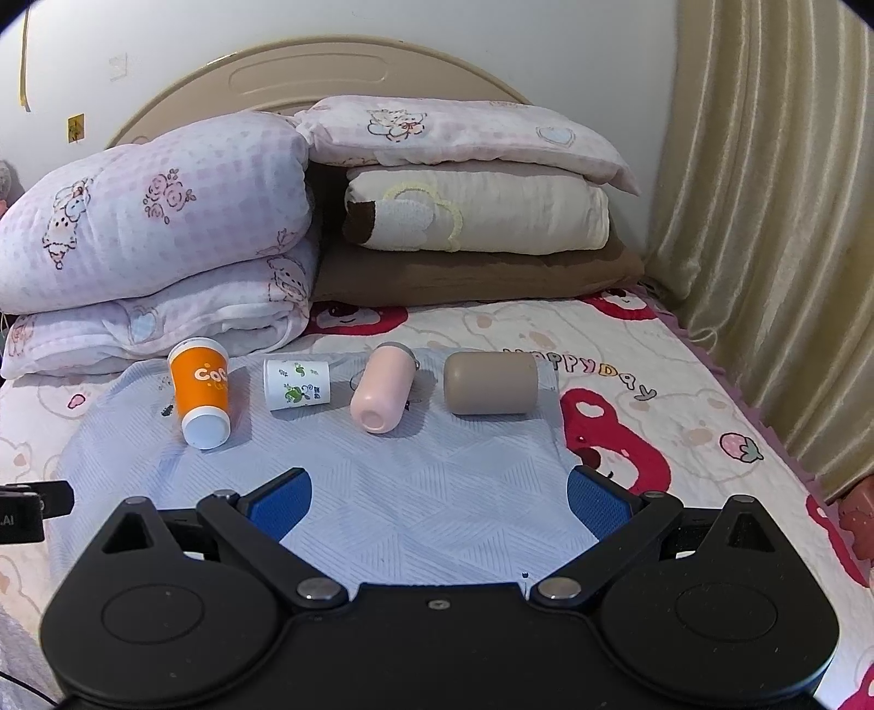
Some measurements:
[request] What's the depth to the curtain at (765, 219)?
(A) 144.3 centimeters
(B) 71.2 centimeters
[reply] (B) 71.2 centimeters
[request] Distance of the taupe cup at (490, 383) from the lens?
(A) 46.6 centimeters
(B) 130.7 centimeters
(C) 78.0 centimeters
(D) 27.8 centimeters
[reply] (A) 46.6 centimeters
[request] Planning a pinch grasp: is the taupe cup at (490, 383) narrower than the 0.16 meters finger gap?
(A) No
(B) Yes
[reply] (B) Yes
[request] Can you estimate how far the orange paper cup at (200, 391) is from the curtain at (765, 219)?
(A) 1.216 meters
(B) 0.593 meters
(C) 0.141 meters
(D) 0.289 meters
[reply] (A) 1.216 meters
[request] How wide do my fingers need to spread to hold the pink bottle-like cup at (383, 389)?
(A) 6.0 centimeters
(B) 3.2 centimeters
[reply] (A) 6.0 centimeters
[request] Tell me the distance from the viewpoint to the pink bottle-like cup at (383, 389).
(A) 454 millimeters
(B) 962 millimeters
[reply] (A) 454 millimeters
